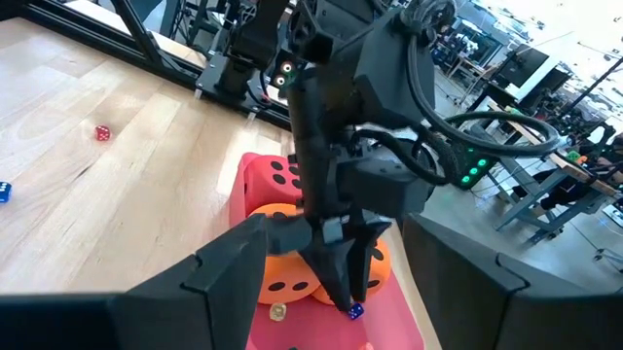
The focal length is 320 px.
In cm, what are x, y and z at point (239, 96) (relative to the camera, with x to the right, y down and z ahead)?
(-13.5, -15.2, 61.8)

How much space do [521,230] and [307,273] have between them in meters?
3.68

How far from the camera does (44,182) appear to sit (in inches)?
12.59

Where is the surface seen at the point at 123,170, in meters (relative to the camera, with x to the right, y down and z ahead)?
(-0.225, -0.005, 0.380)

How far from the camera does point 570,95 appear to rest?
3.33 meters

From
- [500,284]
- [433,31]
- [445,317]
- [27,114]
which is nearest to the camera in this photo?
[500,284]

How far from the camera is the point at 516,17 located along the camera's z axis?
456.3 centimetres

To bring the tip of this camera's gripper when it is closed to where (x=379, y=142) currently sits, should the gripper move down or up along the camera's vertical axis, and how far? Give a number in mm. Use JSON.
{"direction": "up", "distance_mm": 43}

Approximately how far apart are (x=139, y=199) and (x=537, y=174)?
338.4cm

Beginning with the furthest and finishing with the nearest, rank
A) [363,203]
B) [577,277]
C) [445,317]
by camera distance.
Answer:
[577,277], [363,203], [445,317]

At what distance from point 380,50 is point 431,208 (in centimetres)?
269.3

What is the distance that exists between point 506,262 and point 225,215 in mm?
368

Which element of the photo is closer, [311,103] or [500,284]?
[500,284]

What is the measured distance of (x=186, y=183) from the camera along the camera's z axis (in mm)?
415

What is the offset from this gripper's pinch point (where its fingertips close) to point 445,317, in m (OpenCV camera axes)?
(0.025, 0.019, -0.028)

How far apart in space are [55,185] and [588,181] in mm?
3458

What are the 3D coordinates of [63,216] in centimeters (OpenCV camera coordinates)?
(-23.7, 4.1, 30.3)

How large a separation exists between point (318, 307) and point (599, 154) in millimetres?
3536

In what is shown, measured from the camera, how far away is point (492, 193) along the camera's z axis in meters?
3.47

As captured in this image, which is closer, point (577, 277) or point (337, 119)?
point (337, 119)

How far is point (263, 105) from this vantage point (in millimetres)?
643

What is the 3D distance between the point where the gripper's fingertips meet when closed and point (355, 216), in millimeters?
140

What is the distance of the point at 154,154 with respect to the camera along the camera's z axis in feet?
1.40

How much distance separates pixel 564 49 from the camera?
12.186 ft

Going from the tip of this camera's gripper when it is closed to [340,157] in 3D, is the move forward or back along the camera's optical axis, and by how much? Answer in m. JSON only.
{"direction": "forward", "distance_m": 0.132}

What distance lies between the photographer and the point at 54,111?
39.9cm

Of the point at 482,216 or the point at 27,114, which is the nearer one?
the point at 27,114
